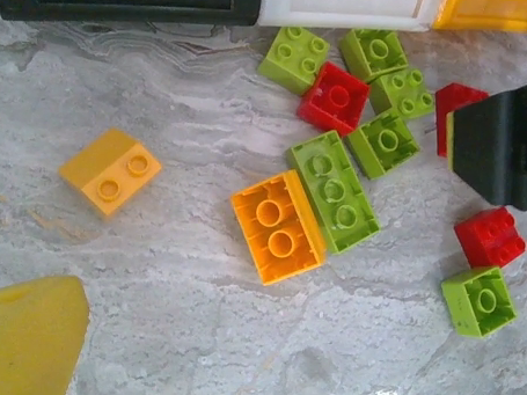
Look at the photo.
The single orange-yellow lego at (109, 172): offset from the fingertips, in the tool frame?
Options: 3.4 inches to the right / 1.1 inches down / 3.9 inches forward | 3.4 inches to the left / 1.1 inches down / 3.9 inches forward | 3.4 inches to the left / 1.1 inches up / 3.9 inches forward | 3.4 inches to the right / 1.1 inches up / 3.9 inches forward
3.4 inches to the left / 1.1 inches down / 3.9 inches forward
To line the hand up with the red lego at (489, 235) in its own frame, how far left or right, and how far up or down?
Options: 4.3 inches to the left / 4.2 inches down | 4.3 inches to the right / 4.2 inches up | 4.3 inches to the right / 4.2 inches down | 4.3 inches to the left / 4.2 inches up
4.3 inches to the right / 4.2 inches down
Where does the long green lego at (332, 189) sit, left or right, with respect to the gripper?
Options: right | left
right
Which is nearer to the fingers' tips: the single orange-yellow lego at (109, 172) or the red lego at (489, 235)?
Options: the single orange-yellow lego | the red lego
the single orange-yellow lego
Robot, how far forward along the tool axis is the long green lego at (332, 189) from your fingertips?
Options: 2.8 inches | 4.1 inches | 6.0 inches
6.0 inches
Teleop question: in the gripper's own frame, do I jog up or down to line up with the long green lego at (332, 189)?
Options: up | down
down
